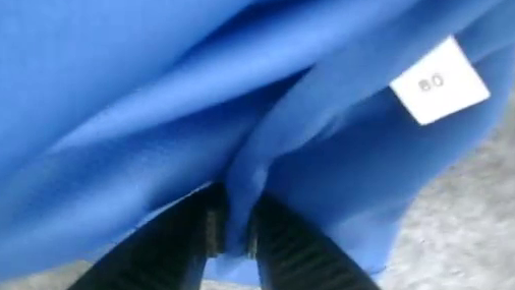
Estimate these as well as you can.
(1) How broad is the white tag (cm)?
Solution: 1.6
